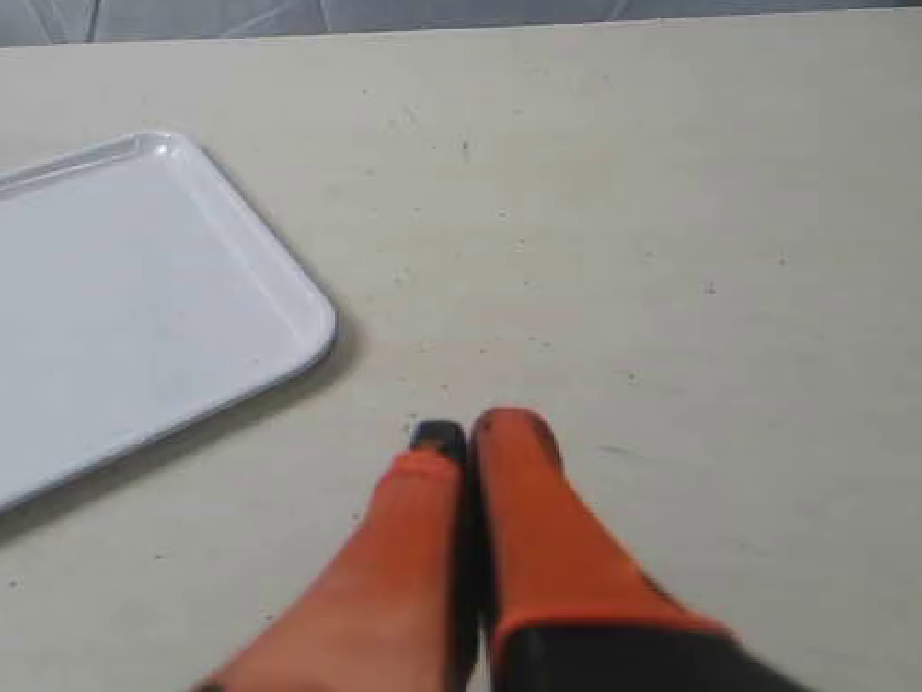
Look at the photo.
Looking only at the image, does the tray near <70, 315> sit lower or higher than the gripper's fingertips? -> Higher.
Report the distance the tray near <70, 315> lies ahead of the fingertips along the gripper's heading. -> 29 centimeters.
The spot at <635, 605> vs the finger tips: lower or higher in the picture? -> Lower.
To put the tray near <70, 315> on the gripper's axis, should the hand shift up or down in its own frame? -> Down.
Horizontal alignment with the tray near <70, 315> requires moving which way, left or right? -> Left.
